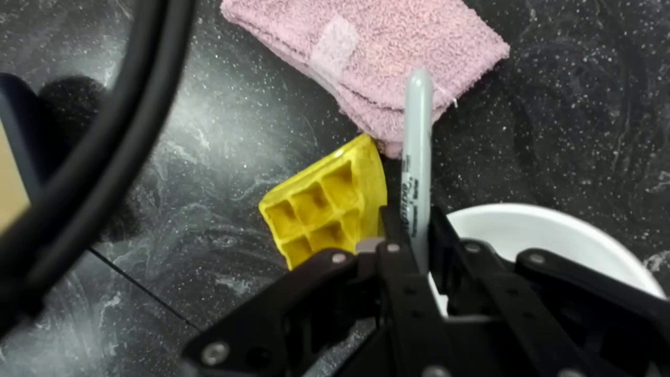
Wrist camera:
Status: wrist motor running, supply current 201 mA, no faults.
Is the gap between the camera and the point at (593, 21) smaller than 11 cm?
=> No
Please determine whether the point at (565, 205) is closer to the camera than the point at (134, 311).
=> Yes
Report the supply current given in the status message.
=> The supply current is 201 mA.
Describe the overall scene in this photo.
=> A wrist camera looks down on a dark speckled surface, with black gripper parts at the bottom and blurry black cables on the left. A folded pink cloth, a yellow waffle-like piece, a grey marker and a round white dish are in view. Part of a dark-edged object also shows at the left edge.
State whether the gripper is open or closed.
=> Closed or nearly closed.
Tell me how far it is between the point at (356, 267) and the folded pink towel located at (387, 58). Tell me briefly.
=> The point at (356, 267) and the folded pink towel located at (387, 58) are 11.7 cm apart.
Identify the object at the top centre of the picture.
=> It is a folded pink cloth or towel.
